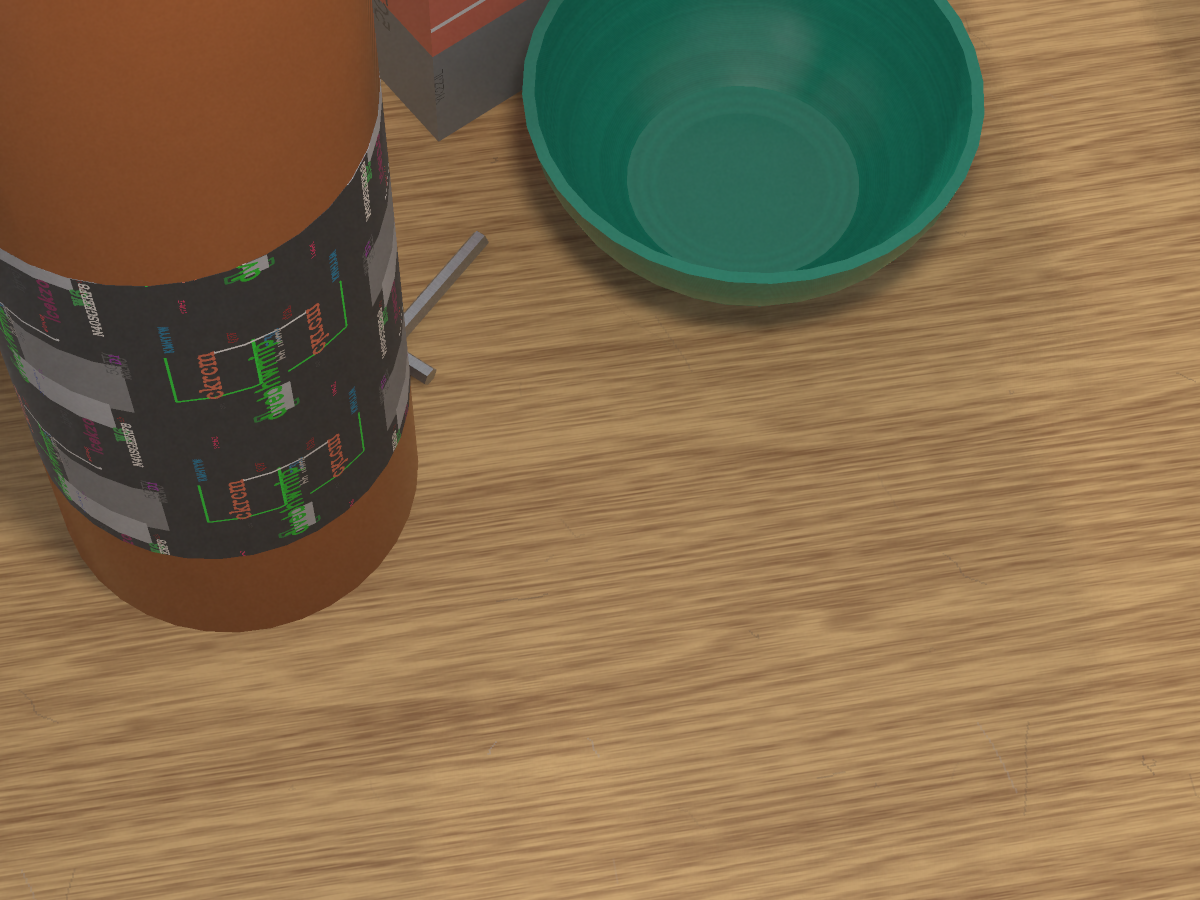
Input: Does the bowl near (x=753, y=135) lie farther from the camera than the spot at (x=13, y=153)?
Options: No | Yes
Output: Yes
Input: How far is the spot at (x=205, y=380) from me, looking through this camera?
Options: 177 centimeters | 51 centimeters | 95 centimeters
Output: 51 centimeters
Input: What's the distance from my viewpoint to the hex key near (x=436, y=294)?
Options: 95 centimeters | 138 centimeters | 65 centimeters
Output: 65 centimeters
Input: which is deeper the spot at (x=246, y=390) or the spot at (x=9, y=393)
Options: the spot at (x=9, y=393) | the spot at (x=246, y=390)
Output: the spot at (x=9, y=393)
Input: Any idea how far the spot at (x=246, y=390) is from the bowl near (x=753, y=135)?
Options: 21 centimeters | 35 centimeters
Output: 21 centimeters
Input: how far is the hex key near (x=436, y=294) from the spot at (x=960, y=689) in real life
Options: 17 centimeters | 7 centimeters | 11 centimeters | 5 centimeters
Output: 17 centimeters
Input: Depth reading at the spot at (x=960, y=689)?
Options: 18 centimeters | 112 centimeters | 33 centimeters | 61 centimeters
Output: 61 centimeters
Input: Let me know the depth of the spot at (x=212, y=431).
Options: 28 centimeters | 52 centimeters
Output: 52 centimeters
